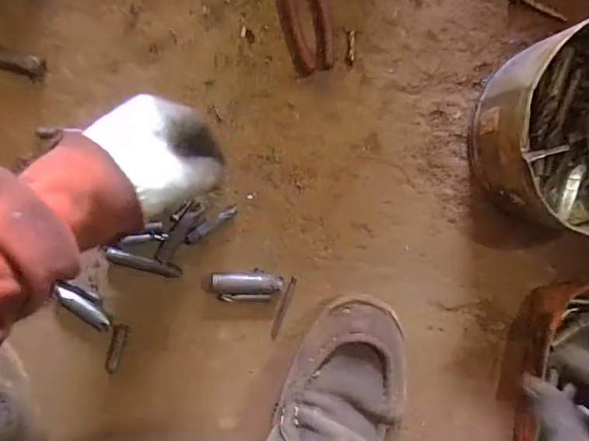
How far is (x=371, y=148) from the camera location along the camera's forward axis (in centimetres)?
43.6

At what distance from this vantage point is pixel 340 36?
0.414 meters

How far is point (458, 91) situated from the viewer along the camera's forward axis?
0.436 meters

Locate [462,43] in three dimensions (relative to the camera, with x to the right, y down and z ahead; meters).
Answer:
(0.164, -0.173, 0.428)

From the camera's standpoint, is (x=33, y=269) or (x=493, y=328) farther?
(x=493, y=328)

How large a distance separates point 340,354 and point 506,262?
20.5 centimetres

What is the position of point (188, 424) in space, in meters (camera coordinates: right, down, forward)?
(-0.107, 0.206, 0.443)

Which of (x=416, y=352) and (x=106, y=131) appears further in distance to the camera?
(x=416, y=352)

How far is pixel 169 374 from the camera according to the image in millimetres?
445

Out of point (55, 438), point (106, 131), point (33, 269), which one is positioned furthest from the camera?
point (55, 438)

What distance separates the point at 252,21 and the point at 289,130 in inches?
4.15

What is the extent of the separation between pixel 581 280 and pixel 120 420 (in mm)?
500

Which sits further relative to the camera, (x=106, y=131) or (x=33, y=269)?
(x=106, y=131)

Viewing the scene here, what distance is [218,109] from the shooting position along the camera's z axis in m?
0.421

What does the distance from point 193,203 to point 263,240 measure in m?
0.077

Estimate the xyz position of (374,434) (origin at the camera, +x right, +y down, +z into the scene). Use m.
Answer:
(0.074, 0.197, 0.403)

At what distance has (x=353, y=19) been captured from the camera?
0.413m

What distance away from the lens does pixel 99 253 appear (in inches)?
16.68

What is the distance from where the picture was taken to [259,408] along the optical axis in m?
0.436

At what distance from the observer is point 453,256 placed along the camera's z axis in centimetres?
45.5

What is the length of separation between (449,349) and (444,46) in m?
0.309

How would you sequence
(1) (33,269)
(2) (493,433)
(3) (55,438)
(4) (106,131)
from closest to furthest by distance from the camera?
1. (1) (33,269)
2. (4) (106,131)
3. (3) (55,438)
4. (2) (493,433)

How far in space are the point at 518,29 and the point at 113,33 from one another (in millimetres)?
390
